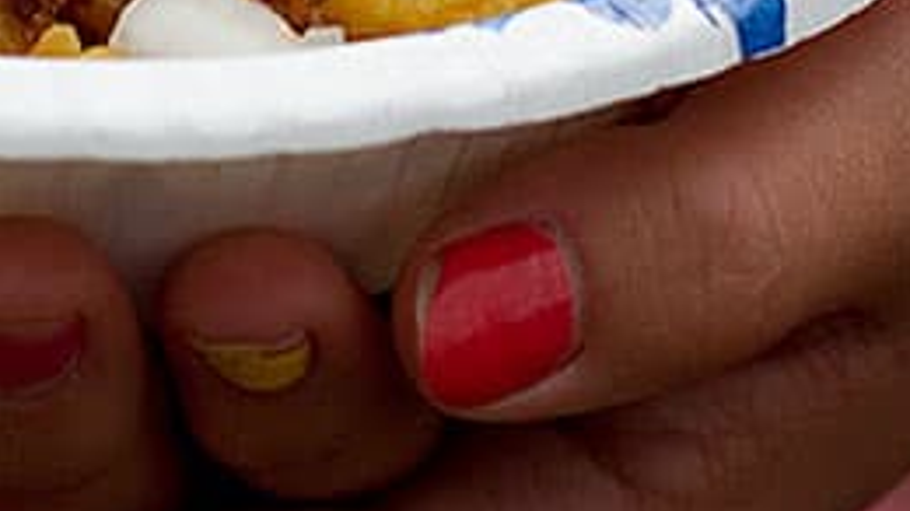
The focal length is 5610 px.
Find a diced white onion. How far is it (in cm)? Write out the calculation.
Position in the image: (197, 22)
Opposite edges: (117, 19), (302, 36)
Span in the image = √((302 - 117)² + (36 - 19)²) = 186 px
Real span ≈ 1.5 cm
Distance = focal length × real span / span in the image = 5610 × 1.5 / 186 = 45.2 cm
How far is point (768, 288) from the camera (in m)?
0.459
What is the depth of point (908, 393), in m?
0.489
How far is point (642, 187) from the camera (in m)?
0.453
